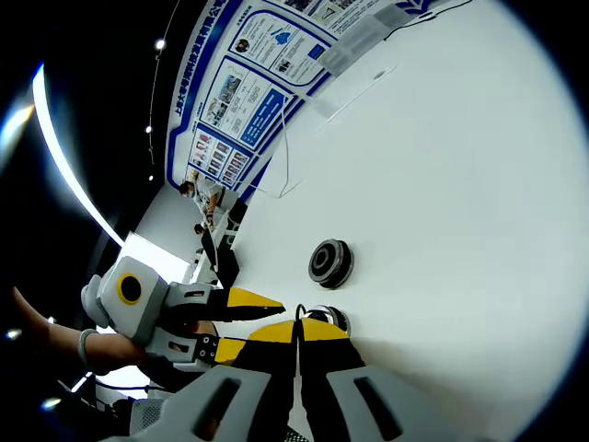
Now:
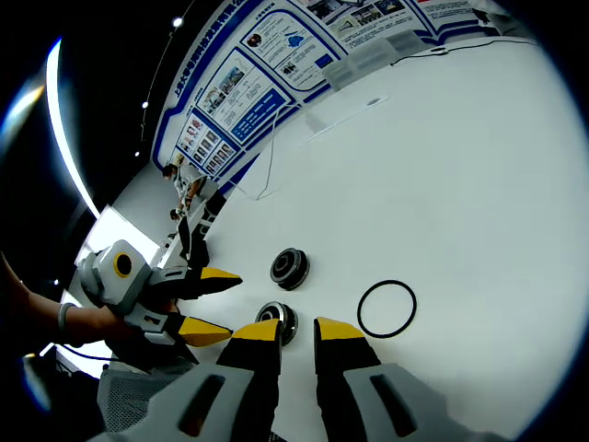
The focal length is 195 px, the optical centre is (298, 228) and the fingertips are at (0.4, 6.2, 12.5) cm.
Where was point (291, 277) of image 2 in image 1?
[335, 273]
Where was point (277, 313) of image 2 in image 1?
[323, 317]
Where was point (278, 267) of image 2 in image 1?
[317, 264]
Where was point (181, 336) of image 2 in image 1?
[219, 363]
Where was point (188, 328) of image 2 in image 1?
[225, 353]
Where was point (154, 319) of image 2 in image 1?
[181, 346]
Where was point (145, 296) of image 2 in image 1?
[165, 320]
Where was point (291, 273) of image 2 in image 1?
[334, 268]
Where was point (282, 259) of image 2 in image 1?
[321, 253]
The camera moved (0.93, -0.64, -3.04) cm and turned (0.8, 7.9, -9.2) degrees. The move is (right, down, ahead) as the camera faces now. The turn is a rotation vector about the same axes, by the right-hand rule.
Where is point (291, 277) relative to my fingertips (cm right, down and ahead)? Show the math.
Match in image 1: (335, 273)
Lens distortion: small
Corrected for the turn = (335, 273) rotated by (-0.8, -7.9, 9.2) degrees = (300, 278)
Parallax in x = 300 − 291 = 9 px, too small to triangulate
Depth ≈ 18.7 cm
Right of the camera ≈ -0.7 cm
Down from the camera ≈ 4.9 cm
From the fingertips = (right, down, depth) − fingertips = (-0.7, 4.9, 18.7) − (0.4, 6.2, 12.5) = (-1.1, -1.3, 6.2) cm
Between the fingers? no
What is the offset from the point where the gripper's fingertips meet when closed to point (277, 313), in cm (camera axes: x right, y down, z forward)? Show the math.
Match in image 1: (323, 317)
Lens distortion: small
Corrected for the turn = (323, 317) rotated by (-0.8, -7.9, 9.2) degrees = (281, 321)
Parallax in y = 321 − 313 = 8 px, too small to triangulate
Depth ≈ 16.0 cm
Right of the camera ≈ -1.8 cm
Down from the camera ≈ 7.6 cm
From the fingertips = (right, down, depth) − fingertips = (-1.8, 7.6, 16.0) − (0.4, 6.2, 12.5) = (-2.2, 1.4, 3.5) cm
Between the fingers? no
